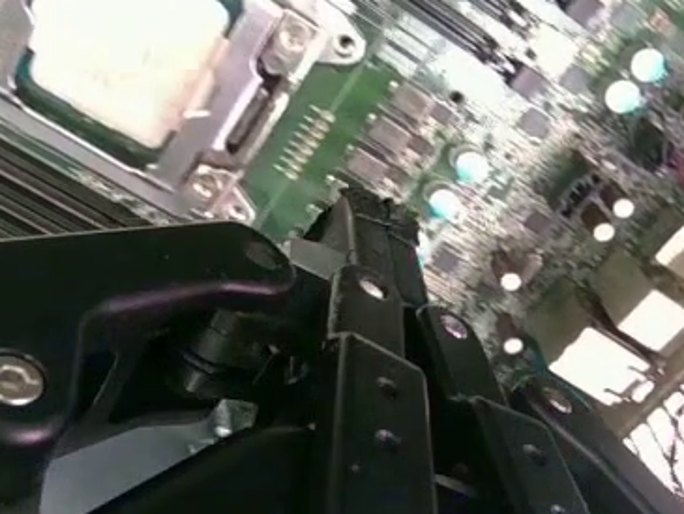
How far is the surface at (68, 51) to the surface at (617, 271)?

158 mm.

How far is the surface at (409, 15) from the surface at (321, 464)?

140 mm.

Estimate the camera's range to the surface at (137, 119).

193 mm.

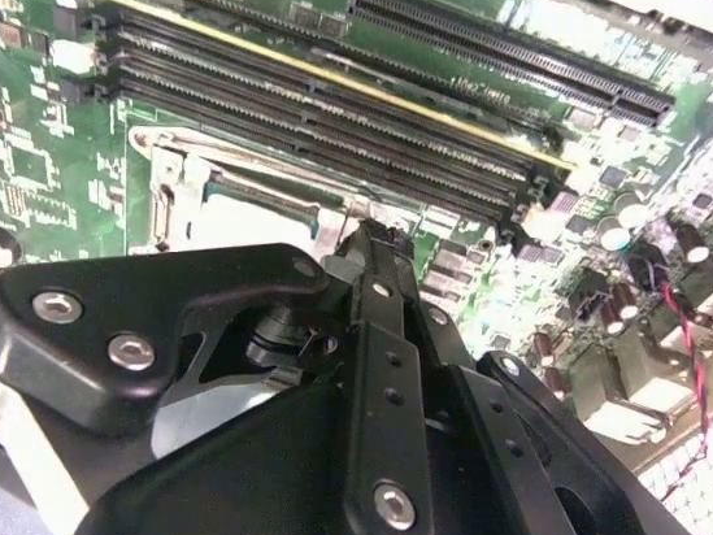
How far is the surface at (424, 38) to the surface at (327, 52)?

27 mm.

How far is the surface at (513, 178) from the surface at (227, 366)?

110 mm.

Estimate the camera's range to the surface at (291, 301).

105 mm.

